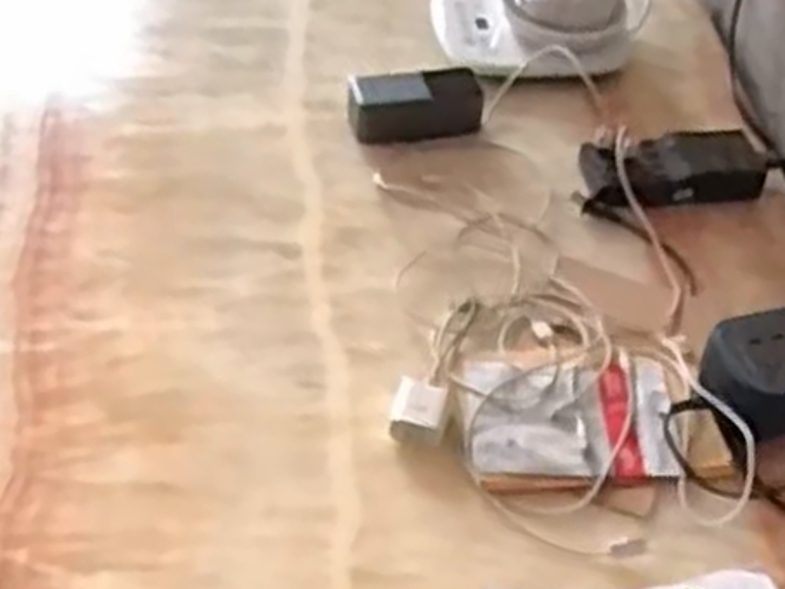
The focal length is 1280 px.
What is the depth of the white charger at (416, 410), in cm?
100.8
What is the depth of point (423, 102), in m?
1.237
